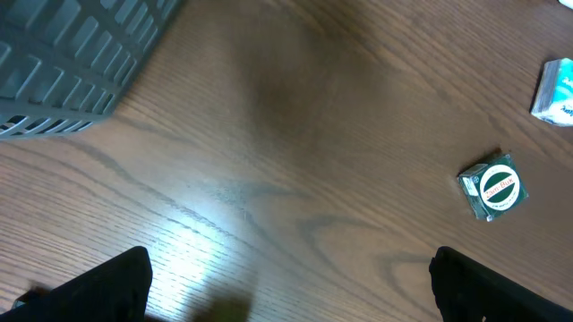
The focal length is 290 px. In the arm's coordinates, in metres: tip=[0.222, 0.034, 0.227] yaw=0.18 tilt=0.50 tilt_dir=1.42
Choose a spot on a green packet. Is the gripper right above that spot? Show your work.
Green packet: pixel (490, 182)
Going straight down, the gripper lands at: (250, 193)
Offset right in the picture: about 0.286 m
Offset up in the picture: about 0.015 m
Picture right, in the arm's axes = (cos(yaw), sin(yaw)) = (cos(0.18), sin(0.18)) = (0.984, 0.179)
Picture up, in the arm's axes = (-sin(yaw), cos(yaw)) = (-0.179, 0.984)
Move = offset right * picture right + offset up * picture up = 0.286 * (0.984, 0.179) + 0.015 * (-0.179, 0.984) = (0.279, 0.066) m
New position = tip + move = (0.222, 0.034) + (0.279, 0.066) = (0.501, 0.100) m
Length of the move = sqrt(0.279^2 + 0.066^2) = 0.287 m
Lined up (within 0.02 m)? 0.287 >= 0.02, so no
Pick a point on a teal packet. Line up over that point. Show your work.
Teal packet: pixel (551, 110)
Going straight down, the gripper lands at: (250, 193)
Offset right in the picture: about 0.368 m
Offset up in the picture: about 0.105 m
Picture right, in the arm's axes = (cos(yaw), sin(yaw)) = (cos(0.18), sin(0.18)) = (0.984, 0.179)
Picture up, in the arm's axes = (-sin(yaw), cos(yaw)) = (-0.179, 0.984)
Move = offset right * picture right + offset up * picture up = 0.368 * (0.984, 0.179) + 0.105 * (-0.179, 0.984) = (0.343, 0.169) m
New position = tip + move = (0.222, 0.034) + (0.343, 0.169) = (0.565, 0.203) m
Length of the move = sqrt(0.343^2 + 0.169^2) = 0.382 m
Lined up before the move (within 0.02 m)? 0.382 >= 0.02, so no
